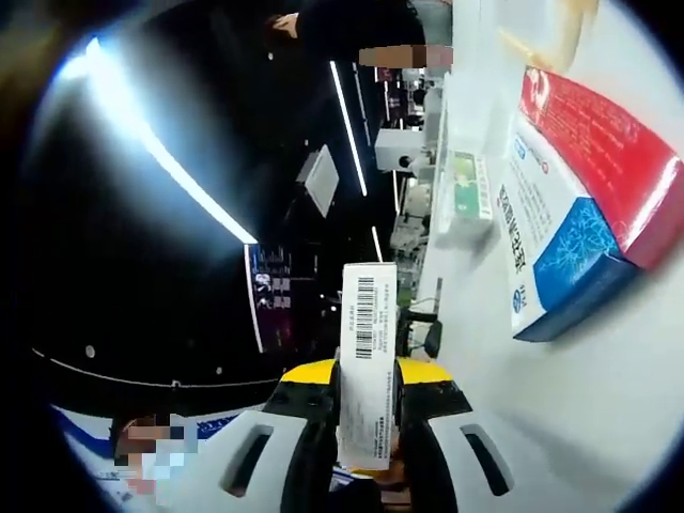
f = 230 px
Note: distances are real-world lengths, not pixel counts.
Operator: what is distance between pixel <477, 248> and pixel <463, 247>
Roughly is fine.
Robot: approx. 23 millimetres
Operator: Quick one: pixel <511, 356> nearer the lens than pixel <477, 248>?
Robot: yes
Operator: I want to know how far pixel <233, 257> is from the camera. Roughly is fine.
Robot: approx. 2357 millimetres
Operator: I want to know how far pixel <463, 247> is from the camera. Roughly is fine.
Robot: approx. 328 millimetres
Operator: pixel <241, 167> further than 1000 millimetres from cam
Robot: yes
